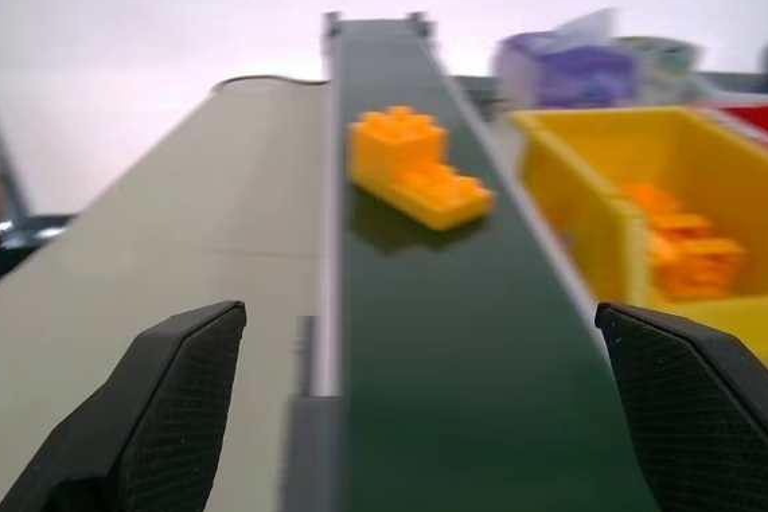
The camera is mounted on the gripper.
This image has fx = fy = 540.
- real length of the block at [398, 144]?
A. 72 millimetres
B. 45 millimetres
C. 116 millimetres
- A
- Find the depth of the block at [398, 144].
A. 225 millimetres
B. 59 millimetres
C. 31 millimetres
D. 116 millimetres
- A
